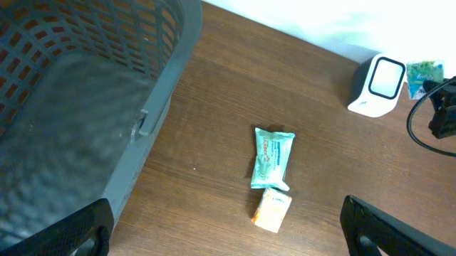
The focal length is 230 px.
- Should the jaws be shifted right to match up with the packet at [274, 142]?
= Yes
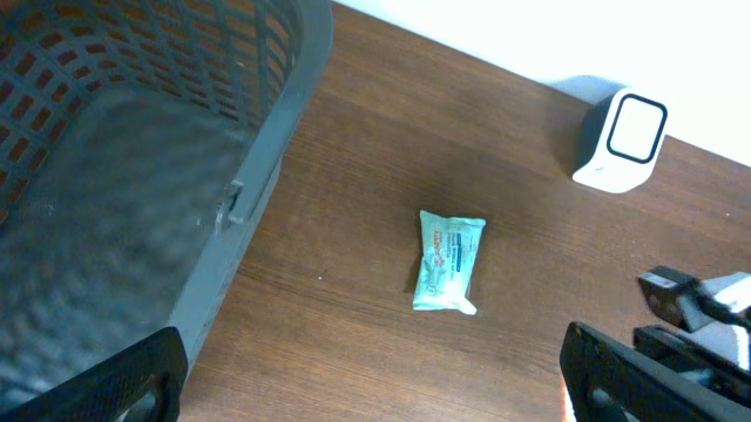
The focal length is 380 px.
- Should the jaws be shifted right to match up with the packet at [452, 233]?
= Yes
